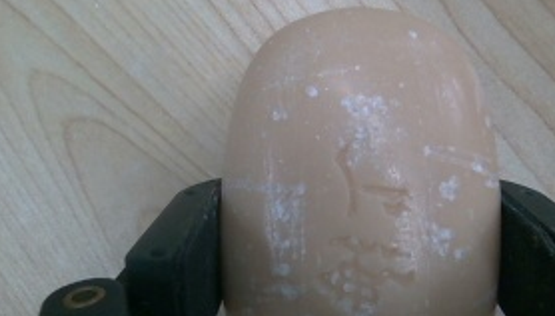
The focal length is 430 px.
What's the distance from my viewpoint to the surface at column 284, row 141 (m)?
About 0.077 m.
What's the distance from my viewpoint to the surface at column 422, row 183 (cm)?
7.3 cm from the camera.
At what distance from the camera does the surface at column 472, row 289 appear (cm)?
Its depth is about 7.3 cm.
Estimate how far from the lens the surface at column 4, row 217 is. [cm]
I'd say 11.4 cm.
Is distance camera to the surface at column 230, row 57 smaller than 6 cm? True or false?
false
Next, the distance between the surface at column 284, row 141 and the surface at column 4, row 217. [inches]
It's about 3.2 in.
